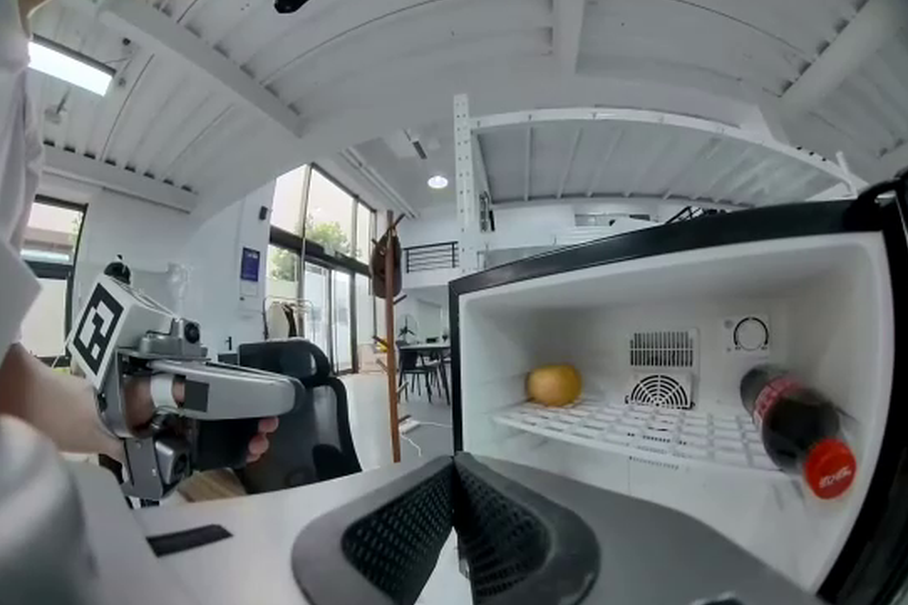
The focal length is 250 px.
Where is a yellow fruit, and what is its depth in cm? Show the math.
Pixel: (553, 386)
Edges: (526, 385), (582, 385)
Apparent size = 582 − 526 = 56 px
Actual size ≈ 7.8 cm
Distance from the camera = focal length × actual size ÷ apparent size = 250 × 7.8 ÷ 56 = 34.8 cm
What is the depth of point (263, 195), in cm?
291.7
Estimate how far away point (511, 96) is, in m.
1.208
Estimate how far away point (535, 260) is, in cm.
22.3
